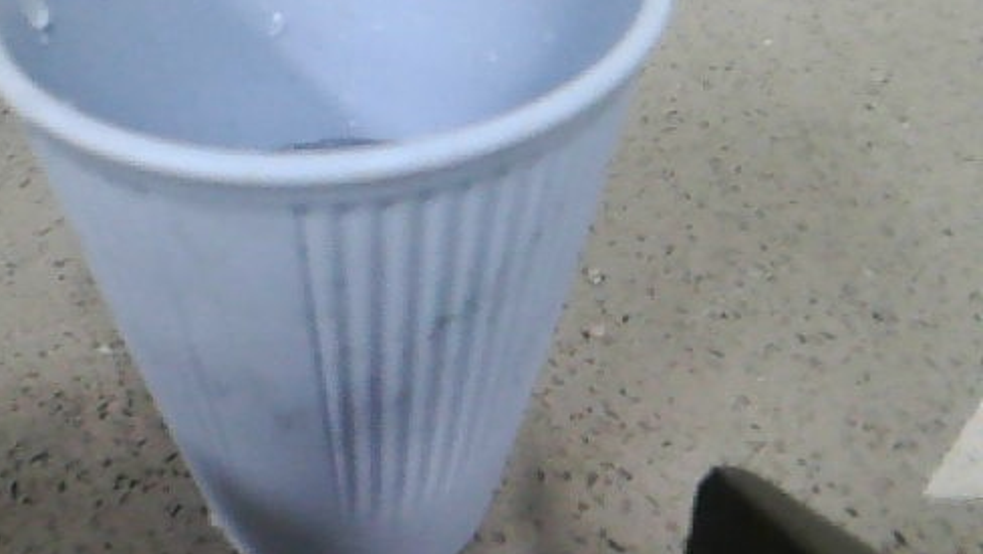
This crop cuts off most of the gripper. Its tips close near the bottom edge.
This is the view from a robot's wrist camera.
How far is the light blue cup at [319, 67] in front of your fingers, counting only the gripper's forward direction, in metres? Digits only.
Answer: 0.067
